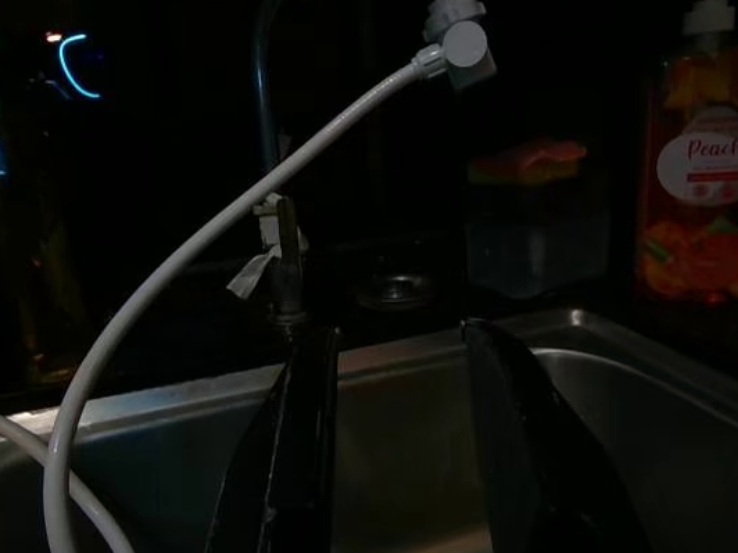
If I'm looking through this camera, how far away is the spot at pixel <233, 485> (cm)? 6.9 centimeters
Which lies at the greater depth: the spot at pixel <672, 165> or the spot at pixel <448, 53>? the spot at pixel <672, 165>
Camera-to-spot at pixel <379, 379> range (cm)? 48.6 centimeters
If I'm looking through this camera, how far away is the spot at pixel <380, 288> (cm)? 56.2 centimeters
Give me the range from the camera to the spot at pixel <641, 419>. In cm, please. 45.3 centimeters
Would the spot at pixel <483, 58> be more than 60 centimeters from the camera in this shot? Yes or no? no
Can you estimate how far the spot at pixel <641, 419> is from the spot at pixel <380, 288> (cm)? 25.4 centimeters
